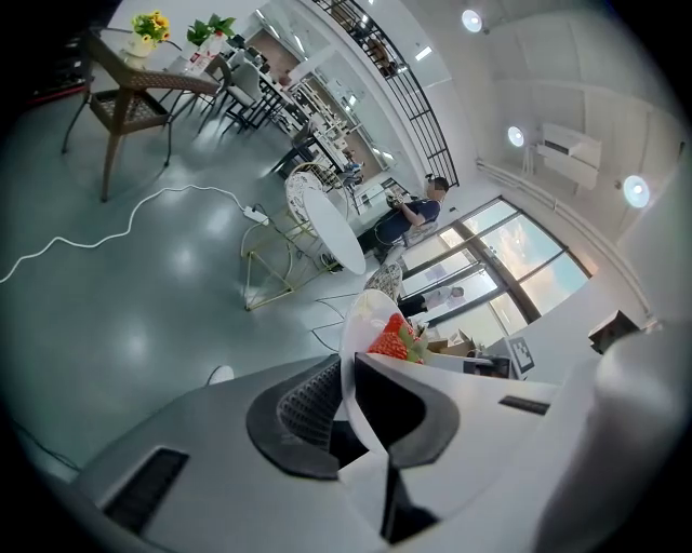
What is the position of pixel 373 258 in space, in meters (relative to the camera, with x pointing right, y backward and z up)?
(0.722, -4.639, 0.475)

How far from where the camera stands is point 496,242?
3376 millimetres

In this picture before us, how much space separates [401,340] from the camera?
141 mm

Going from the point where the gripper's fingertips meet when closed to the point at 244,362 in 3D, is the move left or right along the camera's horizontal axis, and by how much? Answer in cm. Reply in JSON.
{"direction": "left", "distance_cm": 54.4}

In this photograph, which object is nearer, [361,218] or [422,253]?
[422,253]

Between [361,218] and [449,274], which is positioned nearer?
[449,274]

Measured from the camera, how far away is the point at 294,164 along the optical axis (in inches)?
81.49

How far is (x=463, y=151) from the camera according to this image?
151.03 inches

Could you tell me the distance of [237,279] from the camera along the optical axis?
2.926 ft

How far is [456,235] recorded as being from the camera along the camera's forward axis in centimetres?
425.5

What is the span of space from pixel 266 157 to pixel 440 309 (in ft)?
14.754

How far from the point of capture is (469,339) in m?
2.149

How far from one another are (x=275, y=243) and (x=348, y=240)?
79.7cm

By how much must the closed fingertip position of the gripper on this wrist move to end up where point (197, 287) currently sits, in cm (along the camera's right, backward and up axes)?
(-77.6, -54.8, -1.1)

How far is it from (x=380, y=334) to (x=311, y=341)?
3.891ft

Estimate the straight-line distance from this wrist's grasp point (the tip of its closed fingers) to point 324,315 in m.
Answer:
1.422

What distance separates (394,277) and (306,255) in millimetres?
989

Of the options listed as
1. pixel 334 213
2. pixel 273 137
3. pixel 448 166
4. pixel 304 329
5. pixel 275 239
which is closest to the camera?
pixel 334 213

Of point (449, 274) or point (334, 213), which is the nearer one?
point (334, 213)

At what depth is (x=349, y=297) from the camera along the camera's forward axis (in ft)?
6.797

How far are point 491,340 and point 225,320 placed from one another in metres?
4.142

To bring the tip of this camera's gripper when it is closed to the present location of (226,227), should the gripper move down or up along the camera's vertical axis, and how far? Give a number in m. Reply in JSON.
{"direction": "up", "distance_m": 0.388}

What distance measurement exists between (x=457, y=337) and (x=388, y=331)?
322.9 cm

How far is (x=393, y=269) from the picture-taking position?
1086mm

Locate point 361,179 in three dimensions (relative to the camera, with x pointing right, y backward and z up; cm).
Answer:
(54.3, -613.7, 391.5)

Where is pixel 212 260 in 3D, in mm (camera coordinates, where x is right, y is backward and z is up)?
(-790, -791, 84)

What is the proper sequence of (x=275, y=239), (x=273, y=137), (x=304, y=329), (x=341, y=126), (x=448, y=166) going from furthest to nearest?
(x=448, y=166) > (x=341, y=126) > (x=273, y=137) > (x=275, y=239) > (x=304, y=329)
